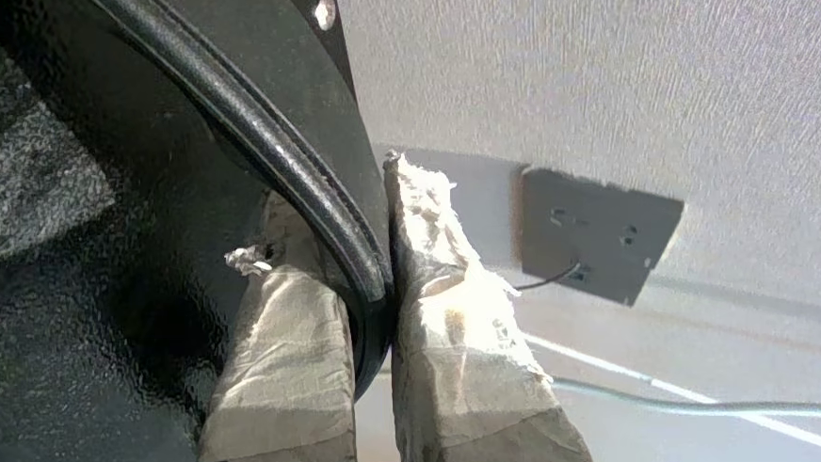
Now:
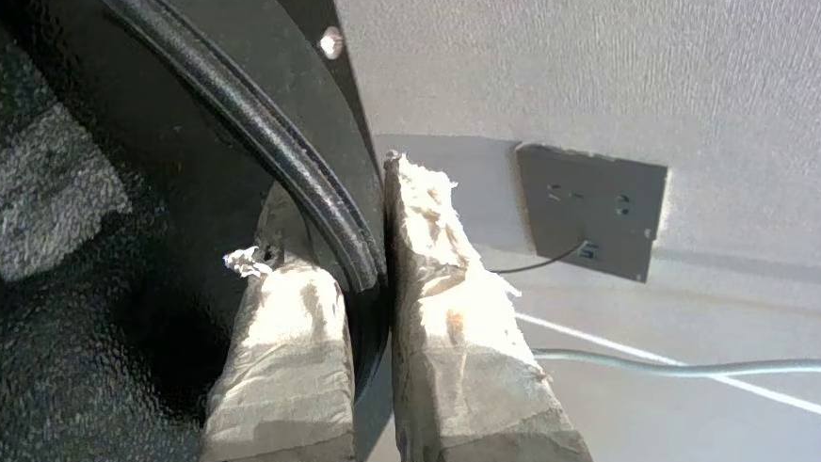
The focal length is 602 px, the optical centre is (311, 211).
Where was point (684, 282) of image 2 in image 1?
[671, 308]
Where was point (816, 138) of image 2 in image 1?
out of view
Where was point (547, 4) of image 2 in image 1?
[594, 30]
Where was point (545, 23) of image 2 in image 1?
[586, 50]
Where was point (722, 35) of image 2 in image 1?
[783, 80]
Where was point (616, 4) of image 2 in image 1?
[672, 37]
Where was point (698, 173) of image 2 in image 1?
[715, 211]
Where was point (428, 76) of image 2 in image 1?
[440, 92]
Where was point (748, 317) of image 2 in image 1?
[735, 346]
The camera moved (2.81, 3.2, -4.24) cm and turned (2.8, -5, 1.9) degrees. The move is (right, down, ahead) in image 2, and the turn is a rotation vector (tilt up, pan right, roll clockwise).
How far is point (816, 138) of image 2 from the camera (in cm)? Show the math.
Match in image 1: out of view, so can't triangulate
Depth ≈ 31.9 cm
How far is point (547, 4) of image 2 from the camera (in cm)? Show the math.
Match in image 1: (594, 30)
Lens distortion: small
Without the rotation = (594, 30) rotated by (-2.8, 5, -1.9) degrees = (650, 44)
Shift in x = 650 − 547 = 103 px
Pixels from centre = 650 − 311 = 339 px
Depth = (focal length × move right − pixels from centre × move ahead) ÷ shift = (602 × 2.81 − 339 × (-4.24)) ÷ 103 = (1691.62 − (-1437.36)) ÷ 103 = 3128.98 ÷ 103 = 30.4 cm
